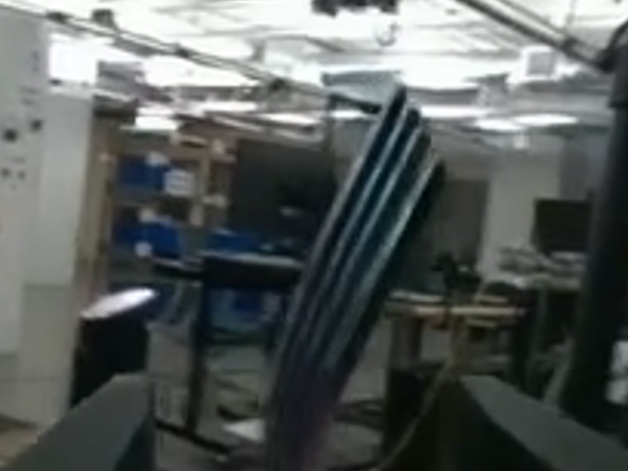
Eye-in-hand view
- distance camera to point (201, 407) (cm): 509
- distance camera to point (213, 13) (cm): 577
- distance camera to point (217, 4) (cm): 575
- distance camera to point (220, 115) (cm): 575
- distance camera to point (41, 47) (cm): 568
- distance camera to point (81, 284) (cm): 591
